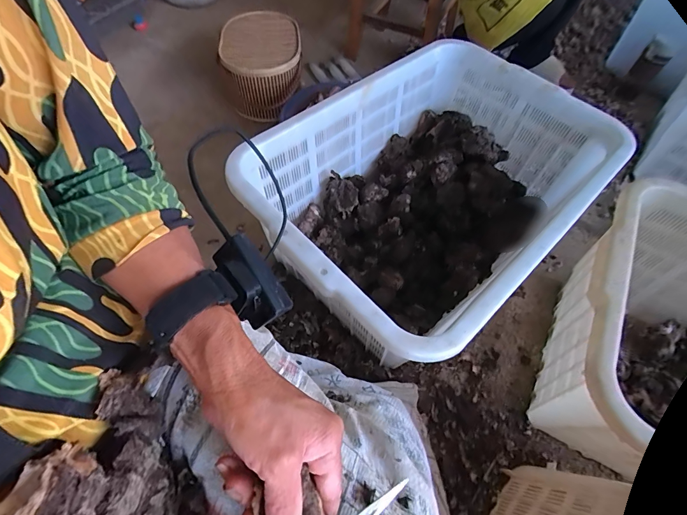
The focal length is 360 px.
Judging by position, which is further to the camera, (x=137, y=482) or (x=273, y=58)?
(x=273, y=58)

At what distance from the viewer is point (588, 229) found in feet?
2.90

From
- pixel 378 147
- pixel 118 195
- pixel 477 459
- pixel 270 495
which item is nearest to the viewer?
pixel 270 495

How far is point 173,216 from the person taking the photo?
248 millimetres

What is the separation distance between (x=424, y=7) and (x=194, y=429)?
1.46 meters

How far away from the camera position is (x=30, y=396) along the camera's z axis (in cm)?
20.1

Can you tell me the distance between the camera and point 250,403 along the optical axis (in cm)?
20.8

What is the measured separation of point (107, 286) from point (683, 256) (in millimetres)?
887

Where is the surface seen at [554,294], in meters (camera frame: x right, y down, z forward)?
(0.454, 0.079, 0.766)

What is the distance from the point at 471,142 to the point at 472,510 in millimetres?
659

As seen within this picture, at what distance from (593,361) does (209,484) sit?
42.3 centimetres

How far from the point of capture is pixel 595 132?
67.9cm

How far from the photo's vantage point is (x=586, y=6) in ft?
4.14

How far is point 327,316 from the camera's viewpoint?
0.69 m

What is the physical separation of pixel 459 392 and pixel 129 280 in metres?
0.62

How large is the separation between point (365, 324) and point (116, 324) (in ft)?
0.88

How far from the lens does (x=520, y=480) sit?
547mm

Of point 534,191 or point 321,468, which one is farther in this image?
point 534,191

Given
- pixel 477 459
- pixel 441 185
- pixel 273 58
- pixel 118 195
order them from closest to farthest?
pixel 118 195 → pixel 477 459 → pixel 441 185 → pixel 273 58

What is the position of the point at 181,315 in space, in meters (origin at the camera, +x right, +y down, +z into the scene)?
(-0.101, 0.036, 0.220)

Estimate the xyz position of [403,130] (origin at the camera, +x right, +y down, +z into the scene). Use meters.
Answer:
(0.153, -0.323, 0.904)

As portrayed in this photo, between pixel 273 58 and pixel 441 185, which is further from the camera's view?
pixel 273 58

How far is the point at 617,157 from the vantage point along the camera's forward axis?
0.63m
